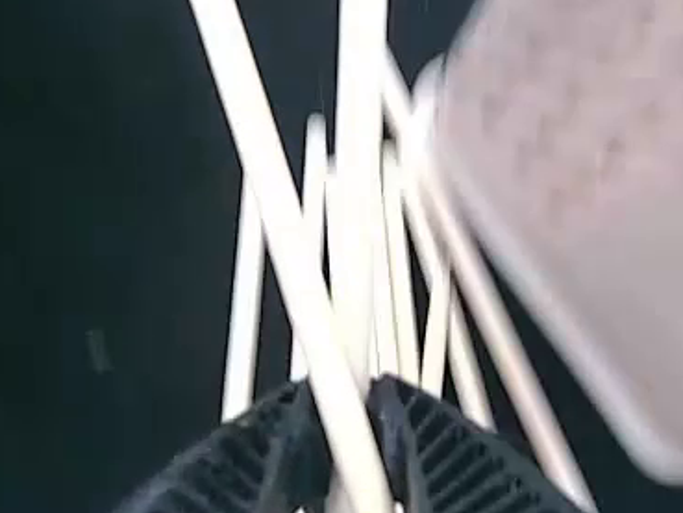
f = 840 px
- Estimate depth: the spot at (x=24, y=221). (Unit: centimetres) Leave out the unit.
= 21.3
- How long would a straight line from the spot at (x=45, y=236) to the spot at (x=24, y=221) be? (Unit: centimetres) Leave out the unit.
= 0.6
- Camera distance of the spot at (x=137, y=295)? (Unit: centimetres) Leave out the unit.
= 21.3
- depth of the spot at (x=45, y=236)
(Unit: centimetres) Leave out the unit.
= 21.3
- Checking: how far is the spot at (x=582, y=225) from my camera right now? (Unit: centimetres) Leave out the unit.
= 20.6
